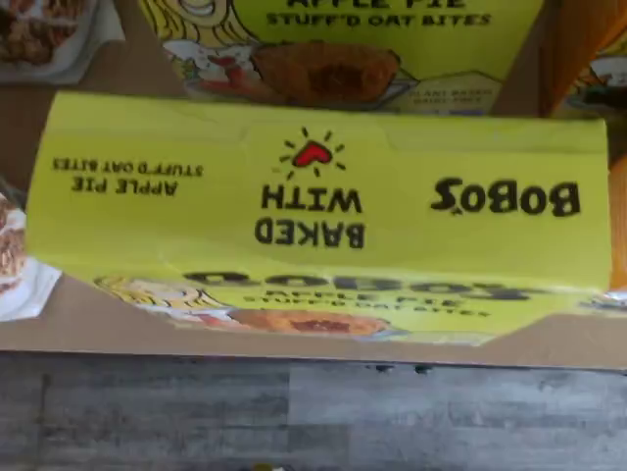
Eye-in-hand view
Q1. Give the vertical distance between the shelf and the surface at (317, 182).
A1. around 0.153 m

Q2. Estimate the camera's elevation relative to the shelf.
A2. around 0.303 m

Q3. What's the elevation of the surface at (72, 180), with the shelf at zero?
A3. around 0.153 m

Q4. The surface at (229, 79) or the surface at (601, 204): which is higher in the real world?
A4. the surface at (601, 204)

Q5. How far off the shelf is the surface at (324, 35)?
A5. around 0.081 m

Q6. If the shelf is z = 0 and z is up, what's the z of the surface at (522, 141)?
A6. around 0.153 m

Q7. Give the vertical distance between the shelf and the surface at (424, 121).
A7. around 0.150 m

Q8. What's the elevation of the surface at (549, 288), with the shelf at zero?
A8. around 0.146 m

